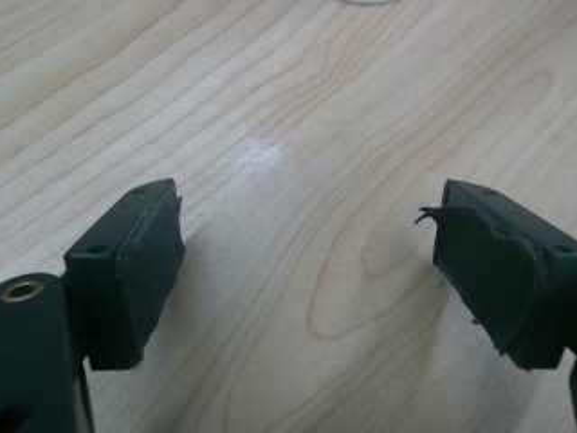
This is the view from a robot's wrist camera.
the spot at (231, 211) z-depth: 4.5 in
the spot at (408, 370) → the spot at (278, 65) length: 4.2 in
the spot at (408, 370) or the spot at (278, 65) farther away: The spot at (278, 65)
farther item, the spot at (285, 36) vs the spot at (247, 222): The spot at (285, 36)
